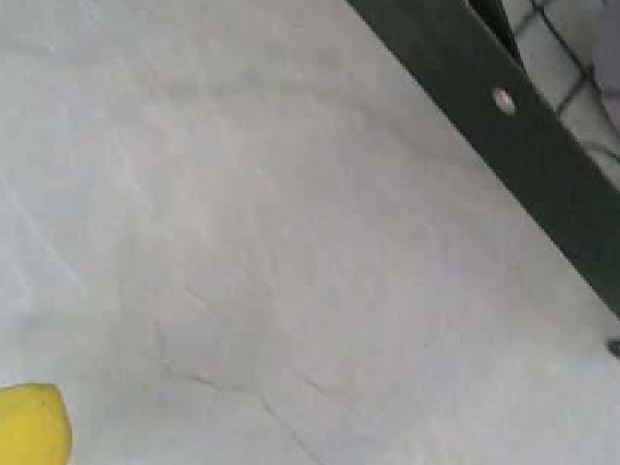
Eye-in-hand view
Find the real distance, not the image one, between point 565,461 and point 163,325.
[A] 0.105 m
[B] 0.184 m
B
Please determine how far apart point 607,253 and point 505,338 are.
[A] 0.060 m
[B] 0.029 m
A
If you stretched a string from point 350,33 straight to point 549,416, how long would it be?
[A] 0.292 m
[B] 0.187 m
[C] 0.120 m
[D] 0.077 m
B
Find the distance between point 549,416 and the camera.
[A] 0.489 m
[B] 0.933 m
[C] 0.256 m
C
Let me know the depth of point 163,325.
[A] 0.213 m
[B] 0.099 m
A
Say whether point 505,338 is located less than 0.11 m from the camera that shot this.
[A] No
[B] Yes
A
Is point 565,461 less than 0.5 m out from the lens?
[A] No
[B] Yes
B
